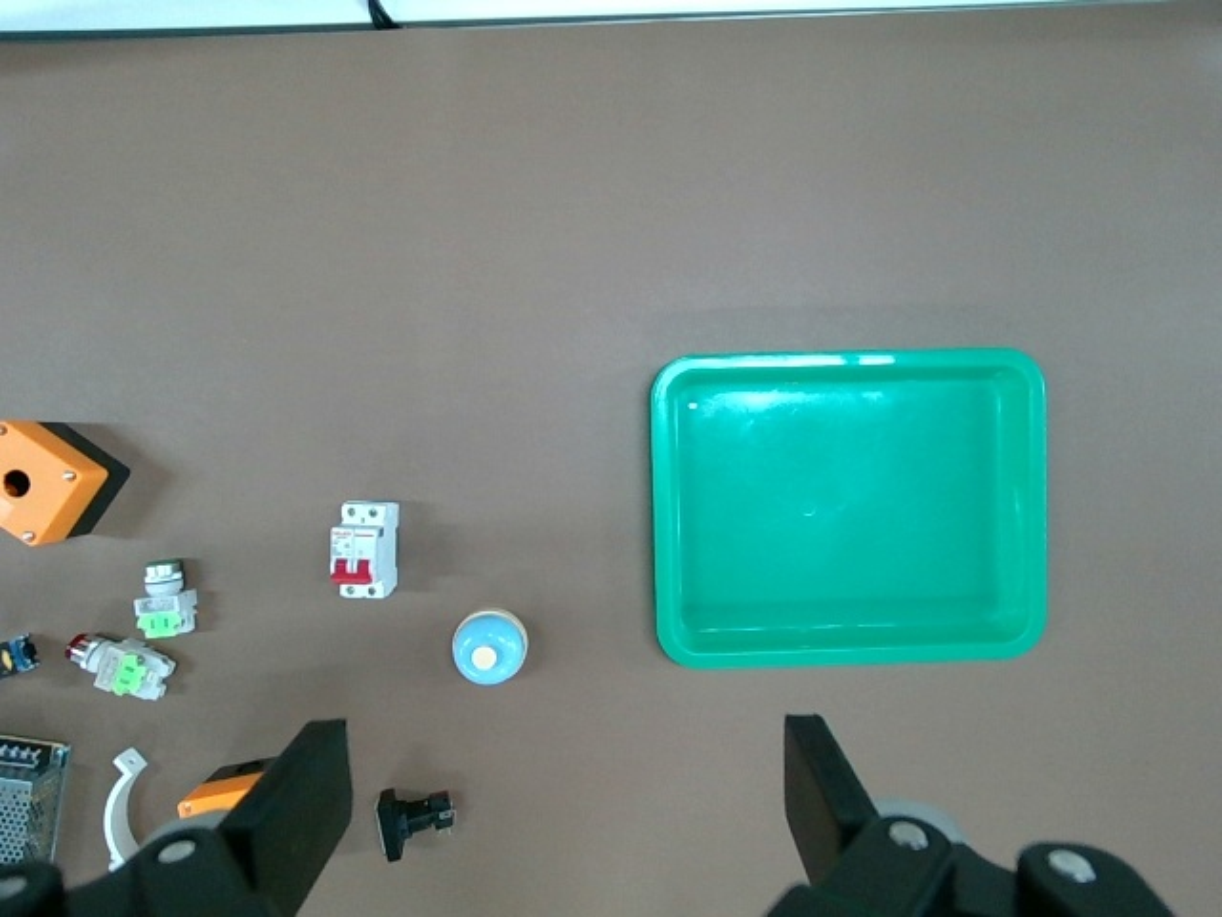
If you cut the photo in half but wanted to keep the white curved clip, which half would you throw away, right or left?
[A] left
[B] right
[B] right
After turning this image 90 degrees to the left, is the white curved clip in the top or bottom half?
[A] bottom
[B] top
[A] bottom
